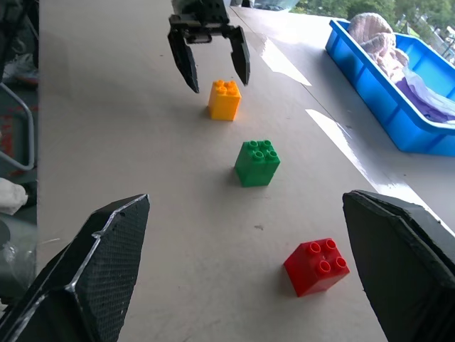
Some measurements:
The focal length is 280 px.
A guess about which side of the red cube near 315,266 the yellow-orange brick near 225,95 is on turned out incorrect. Which side was guessed, left or right?
Answer:
right
Quick one: tapping the red cube near 315,266 to move it nearer the yellow-orange brick near 225,95. right or left side, as seen in the image?
Answer:
right
